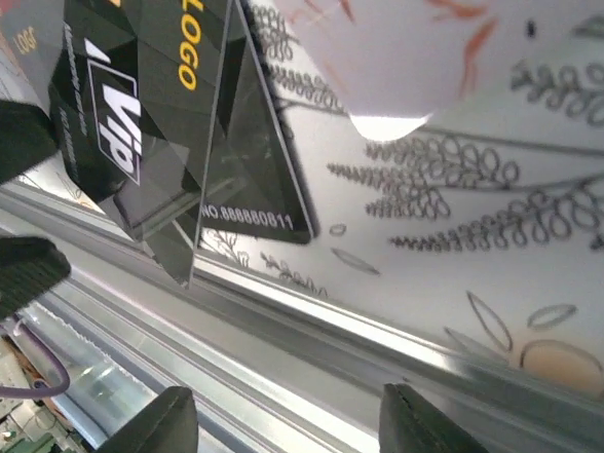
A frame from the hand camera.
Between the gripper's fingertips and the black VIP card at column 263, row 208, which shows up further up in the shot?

the black VIP card at column 263, row 208

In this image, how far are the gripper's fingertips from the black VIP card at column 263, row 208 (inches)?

about 1.8 in

